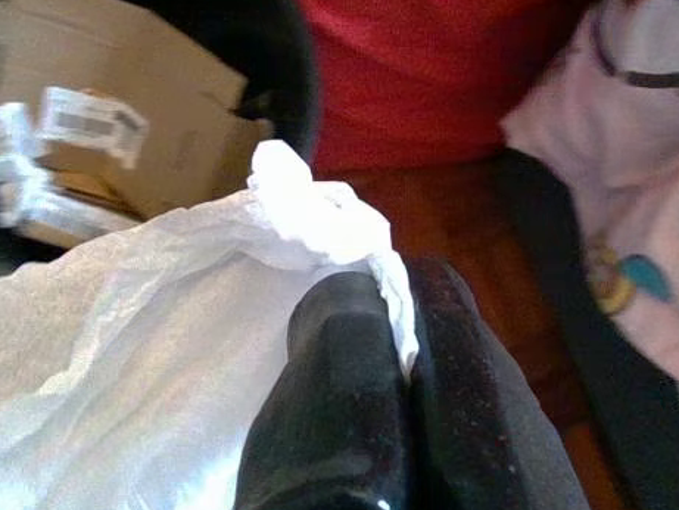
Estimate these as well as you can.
distance pixel (41,25) to pixel (118,89) (metres) = 0.071
range to pixel (118,89) (metres) = 0.506
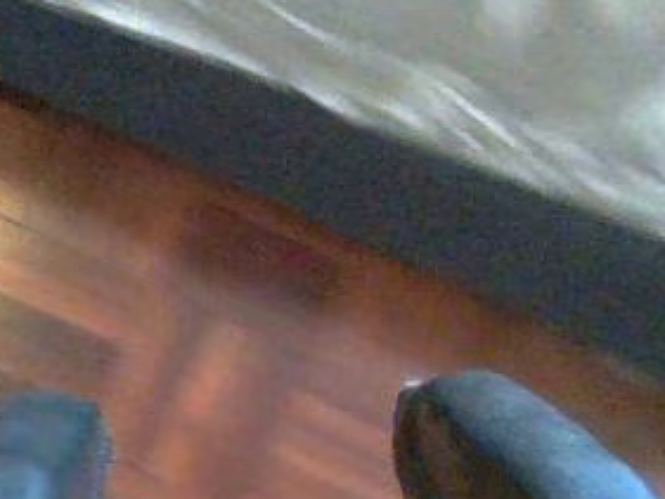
distance pixel (226,471) to pixel (171,228) (metres) = 0.187
range to pixel (580,10) (metres) = 0.381
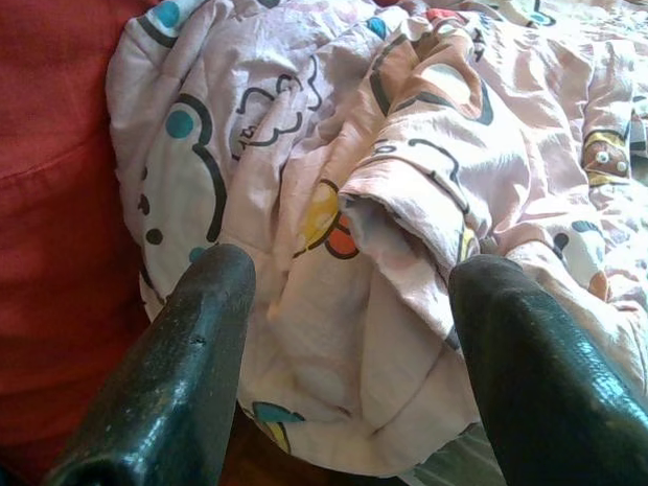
distance pixel (262,146) to pixel (88,304) (metres) = 0.277
range to pixel (131,248) (metres) = 0.497
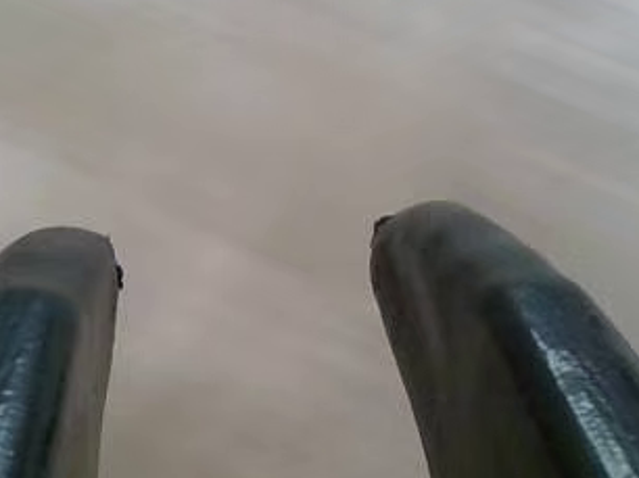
distance pixel (372,5) to pixel (450,245) (metres) = 0.117
range to pixel (631,397) (metres) = 0.063
